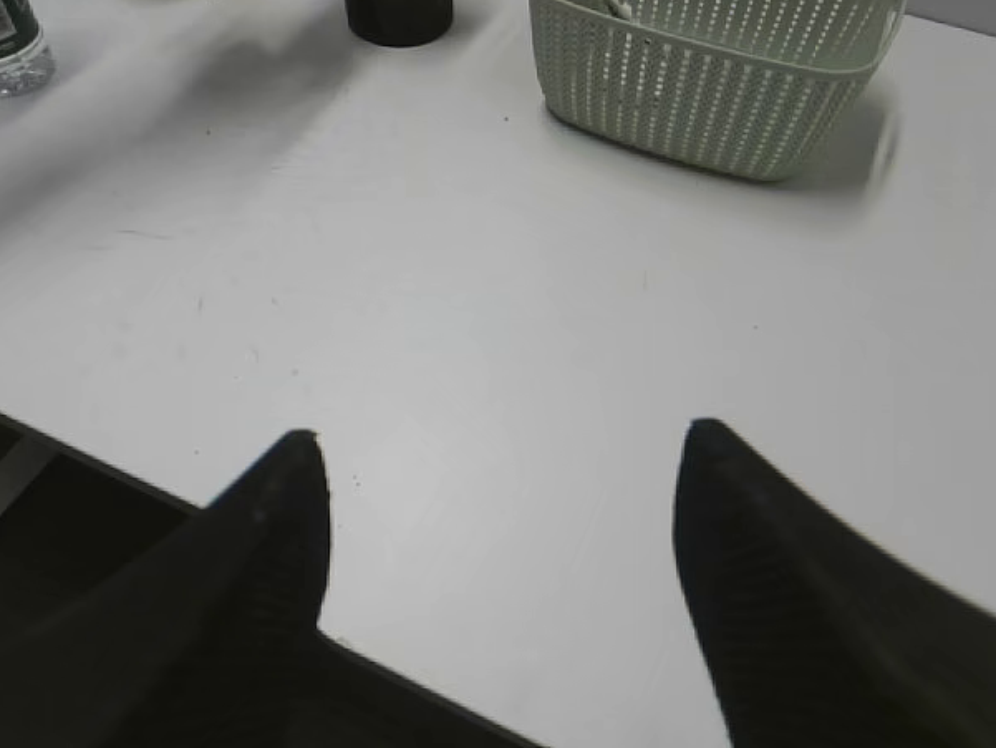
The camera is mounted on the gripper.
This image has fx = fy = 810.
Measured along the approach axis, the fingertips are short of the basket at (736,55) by 34 centimetres.
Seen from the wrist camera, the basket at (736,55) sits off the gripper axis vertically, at 2 centimetres up.
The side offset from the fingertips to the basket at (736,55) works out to 13 centimetres right.
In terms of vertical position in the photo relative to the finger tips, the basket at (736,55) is further up.
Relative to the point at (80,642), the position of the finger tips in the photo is higher.
